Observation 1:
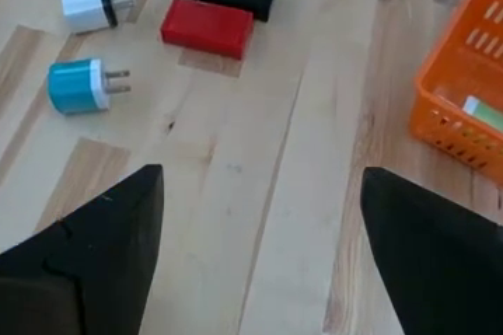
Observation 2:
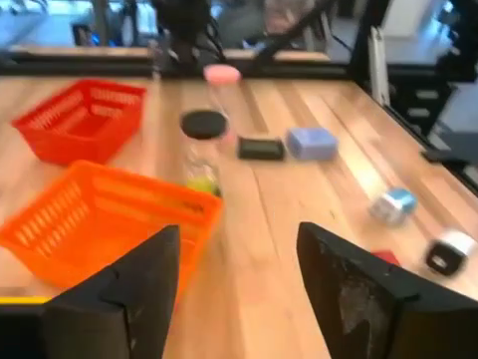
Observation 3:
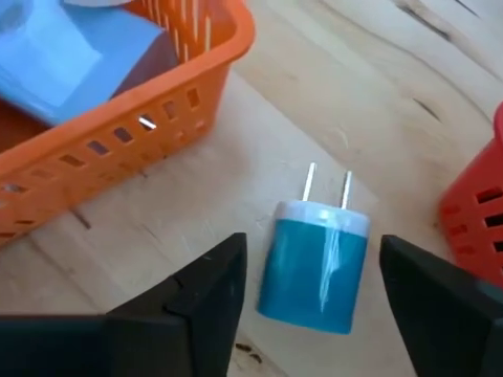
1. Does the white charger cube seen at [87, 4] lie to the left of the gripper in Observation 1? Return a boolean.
True
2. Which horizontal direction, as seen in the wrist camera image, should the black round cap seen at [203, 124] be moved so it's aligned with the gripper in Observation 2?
right
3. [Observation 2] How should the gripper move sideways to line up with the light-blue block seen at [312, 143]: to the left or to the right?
right
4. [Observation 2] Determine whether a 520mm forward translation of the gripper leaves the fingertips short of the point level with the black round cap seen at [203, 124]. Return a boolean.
False
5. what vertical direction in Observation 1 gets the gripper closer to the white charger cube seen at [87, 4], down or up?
up
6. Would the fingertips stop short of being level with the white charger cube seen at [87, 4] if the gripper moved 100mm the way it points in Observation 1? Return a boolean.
True
